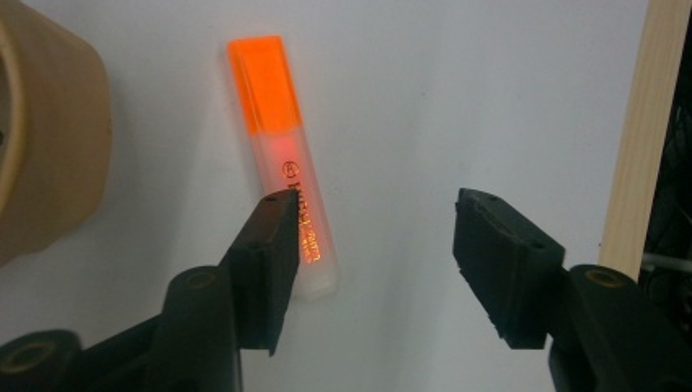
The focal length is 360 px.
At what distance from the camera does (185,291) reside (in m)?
0.063

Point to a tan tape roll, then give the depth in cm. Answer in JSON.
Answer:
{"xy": [51, 147], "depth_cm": 8.1}

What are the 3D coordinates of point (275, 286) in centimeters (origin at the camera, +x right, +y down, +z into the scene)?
(-1.4, 1.9, 7.2)

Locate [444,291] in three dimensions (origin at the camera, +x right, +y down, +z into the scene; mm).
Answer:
(58, 56, 206)

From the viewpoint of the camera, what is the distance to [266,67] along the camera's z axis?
0.488 feet

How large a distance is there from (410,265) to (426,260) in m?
0.011

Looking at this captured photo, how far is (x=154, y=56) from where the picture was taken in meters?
0.143

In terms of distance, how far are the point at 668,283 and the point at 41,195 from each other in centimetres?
192.1

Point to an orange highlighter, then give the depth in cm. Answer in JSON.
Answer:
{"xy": [281, 155], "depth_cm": 15.0}

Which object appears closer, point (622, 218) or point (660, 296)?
point (622, 218)

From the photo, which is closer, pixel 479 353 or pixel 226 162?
pixel 226 162

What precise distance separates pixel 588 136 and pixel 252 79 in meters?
0.237

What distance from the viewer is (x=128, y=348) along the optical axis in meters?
0.056

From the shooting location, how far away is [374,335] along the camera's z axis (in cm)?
18.9

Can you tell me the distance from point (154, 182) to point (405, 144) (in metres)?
0.122

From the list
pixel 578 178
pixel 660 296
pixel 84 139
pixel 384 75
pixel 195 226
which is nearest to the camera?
pixel 84 139

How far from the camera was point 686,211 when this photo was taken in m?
1.248

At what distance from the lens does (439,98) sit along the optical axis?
199mm

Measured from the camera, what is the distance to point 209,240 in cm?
15.4
